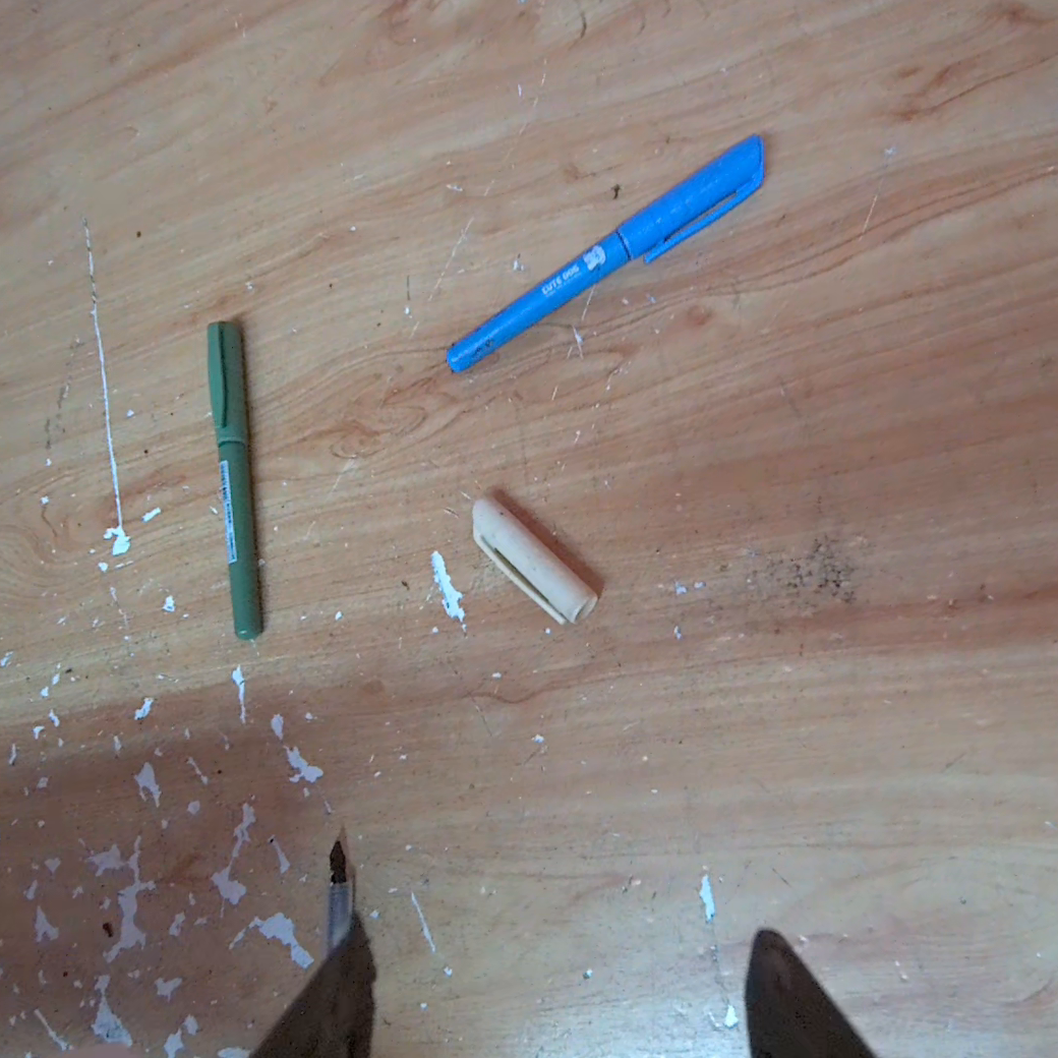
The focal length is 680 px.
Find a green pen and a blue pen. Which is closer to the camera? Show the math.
Green pen: pixel (227, 346), depth ≈ 30.9 cm
Blue pen: pixel (728, 180), depth ≈ 24.7 cm
Compare the depths: 24.7 < 30.9
Closer to the camera: blue pen
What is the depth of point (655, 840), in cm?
23.1
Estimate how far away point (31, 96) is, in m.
0.398
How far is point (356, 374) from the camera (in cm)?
29.7
